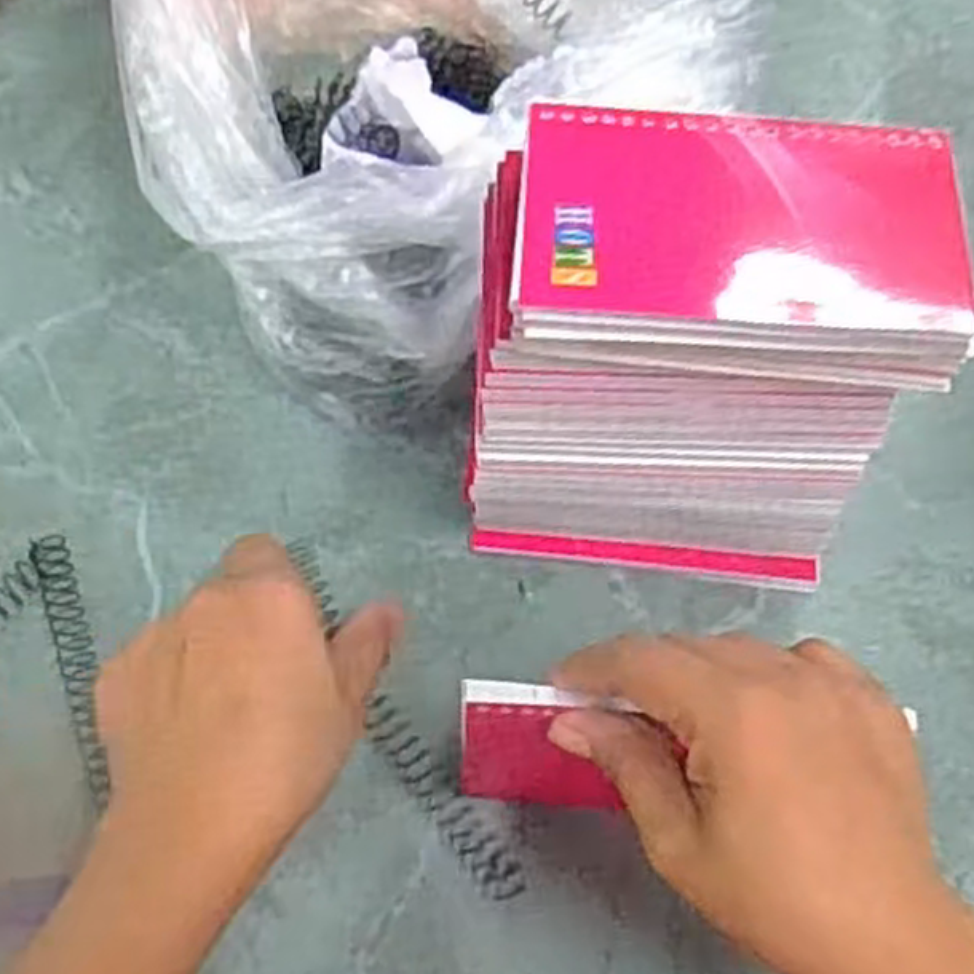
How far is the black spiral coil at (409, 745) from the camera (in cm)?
42.7
